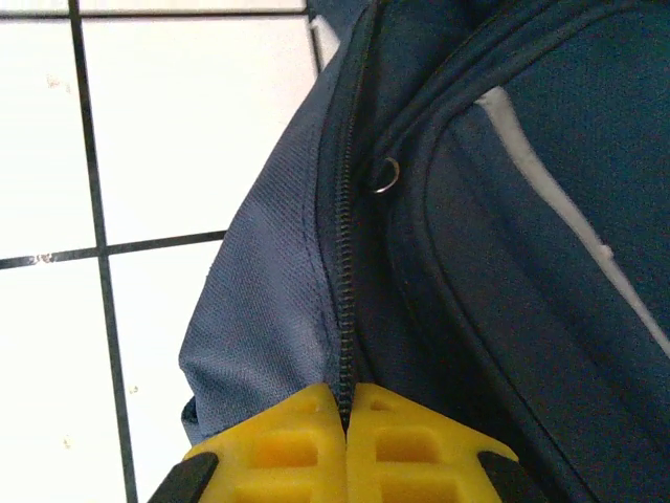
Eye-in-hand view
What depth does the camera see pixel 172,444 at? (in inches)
6.2 inches
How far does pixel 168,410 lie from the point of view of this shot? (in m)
0.158 metres
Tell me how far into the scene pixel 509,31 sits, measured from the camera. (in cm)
17.9 centimetres
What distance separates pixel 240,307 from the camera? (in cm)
11.7 centimetres
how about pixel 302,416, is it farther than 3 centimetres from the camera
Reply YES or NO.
YES
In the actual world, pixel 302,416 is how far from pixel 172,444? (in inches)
4.3 inches
